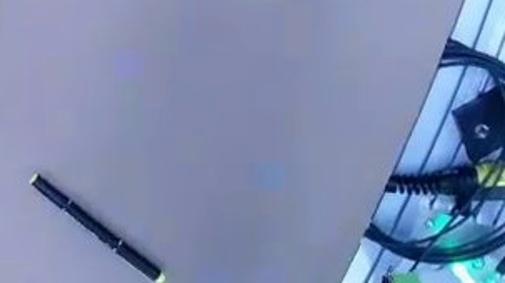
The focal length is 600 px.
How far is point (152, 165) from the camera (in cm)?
45.2
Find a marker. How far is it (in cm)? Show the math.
Location: (39, 183)
Opposite edges: (32, 177), (163, 282)
Span in pixels = √((163 - 32)² + (282 - 177)²) = 168 px
Physical span ≈ 13.5 cm
Distance = focal length × physical span / span in pixels = 600 × 13.5 / 168 = 48.2 cm
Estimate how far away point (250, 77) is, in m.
0.428
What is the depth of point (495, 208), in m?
0.592
